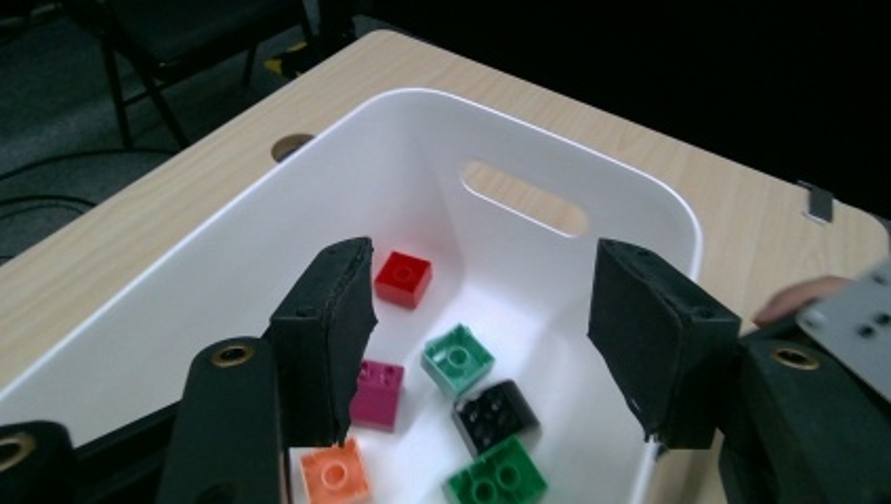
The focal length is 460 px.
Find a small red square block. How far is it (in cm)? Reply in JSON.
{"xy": [406, 271], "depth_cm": 32.5}
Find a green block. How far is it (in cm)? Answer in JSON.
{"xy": [503, 479], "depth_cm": 24.9}
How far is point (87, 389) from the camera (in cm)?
16.3
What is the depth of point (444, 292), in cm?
34.9
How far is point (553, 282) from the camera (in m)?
0.305
